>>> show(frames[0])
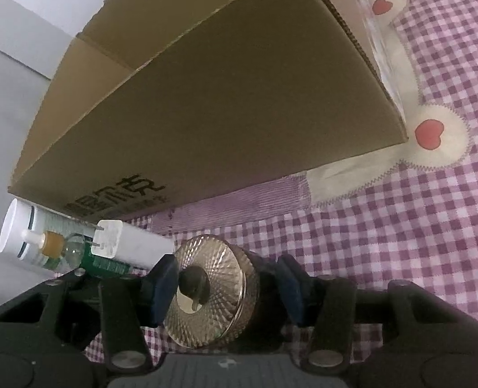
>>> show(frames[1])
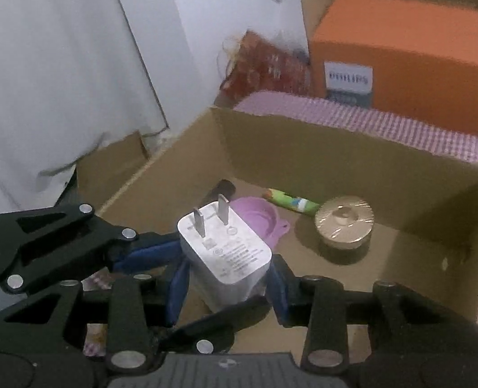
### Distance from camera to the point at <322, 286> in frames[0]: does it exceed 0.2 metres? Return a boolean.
false

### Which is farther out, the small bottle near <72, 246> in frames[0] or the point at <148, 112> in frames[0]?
the small bottle near <72, 246> in frames[0]

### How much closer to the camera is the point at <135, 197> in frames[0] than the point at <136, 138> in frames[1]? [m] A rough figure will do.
1.03 metres

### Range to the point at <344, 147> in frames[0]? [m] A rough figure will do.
0.16 metres

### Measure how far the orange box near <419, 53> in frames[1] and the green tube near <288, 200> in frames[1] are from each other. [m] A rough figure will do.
0.36 metres

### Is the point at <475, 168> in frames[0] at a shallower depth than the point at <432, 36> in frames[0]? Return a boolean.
true

